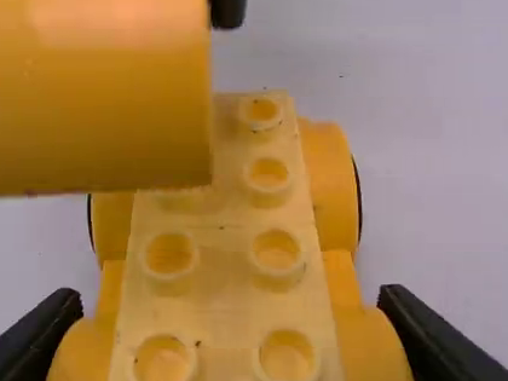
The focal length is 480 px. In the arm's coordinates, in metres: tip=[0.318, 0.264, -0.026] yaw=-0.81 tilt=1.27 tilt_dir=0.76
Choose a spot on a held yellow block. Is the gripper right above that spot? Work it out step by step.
Held yellow block: pixel (44, 63)
Where the gripper would land: (235, 315)
Gap right in the picture ≈ -0.015 m
Gap up in the picture ≈ -0.009 m, after correcting for the viewing angle (in raw pixels, the point is above the landing spot)
Picture right, in the arm's axes = (cos(yaw), sin(yaw)) = (cos(-0.81), sin(-0.81)) = (0.689, -0.724)
Picture up, in the arm's axes = (-sin(yaw), cos(yaw)) = (0.724, 0.689)
Move = gap right × picture right + gap up × picture up = -0.015 × (0.689, -0.724) + (-0.009) × (0.724, 0.689) = (-0.017, 0.005) m
Goal = tip + move = (0.318, 0.264) + (-0.017, 0.005) = (0.301, 0.269) m
Length of the move = √((-0.017)² + 0.005²) = 0.018 m
Lined up (within 0.02 m)? 0.018 < 0.02, so yes
